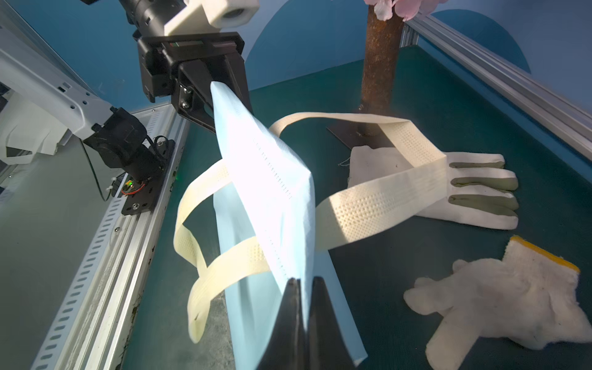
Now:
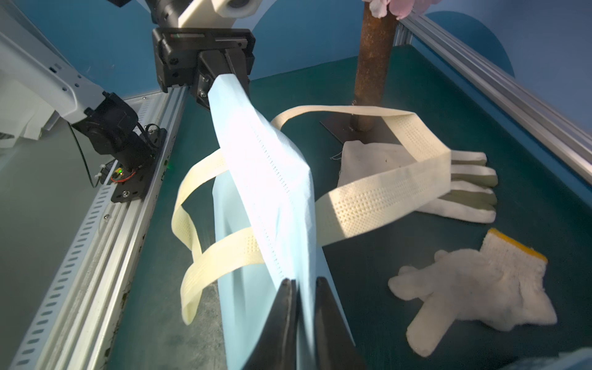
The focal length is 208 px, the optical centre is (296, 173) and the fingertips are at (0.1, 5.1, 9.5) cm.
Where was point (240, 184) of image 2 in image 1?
[242, 193]
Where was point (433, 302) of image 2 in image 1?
[453, 316]
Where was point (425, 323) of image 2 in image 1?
[446, 340]
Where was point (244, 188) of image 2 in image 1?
[247, 197]
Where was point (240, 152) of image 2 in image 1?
[242, 160]
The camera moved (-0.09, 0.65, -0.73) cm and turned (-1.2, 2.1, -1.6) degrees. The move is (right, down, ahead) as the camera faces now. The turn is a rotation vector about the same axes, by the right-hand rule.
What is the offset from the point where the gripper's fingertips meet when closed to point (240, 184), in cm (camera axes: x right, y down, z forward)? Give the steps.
Match in image 1: (242, 193)
Lens distortion: small, but non-square pixels can throw off triangulation
Estimated depth ≈ 12.8 cm
Right of the camera = (x − centre x) × depth / focal length = (240 − 296) × 12.8 / 208 = -3.4 cm
Down from the camera = (y − centre y) × depth / focal length = (184 − 173) × 12.8 / 208 = 0.7 cm
From the fingertips = (right, down, depth) − fingertips = (-3.4, 0.7, 12.8) − (0.1, 5.1, 9.5) = (-3.5, -4.4, 3.3) cm
Between the fingers? no
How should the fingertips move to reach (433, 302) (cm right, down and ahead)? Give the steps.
Match in image 1: (453, 316)
Lens distortion: small
With the camera's turn undone = (453, 316) rotated by (1.2, -2.1, 1.6) degrees = (436, 310)
Parallax in y = 310 − 302 = 8 px, too small to triangulate
Estimated depth ≈ 26.5 cm
Right of the camera ≈ 17.5 cm
Down from the camera ≈ 15.3 cm
From the fingertips = (right, down, depth) − fingertips = (17.5, 15.3, 26.5) − (0.1, 5.1, 9.5) = (17.4, 10.2, 17.0) cm
Between the fingers? no
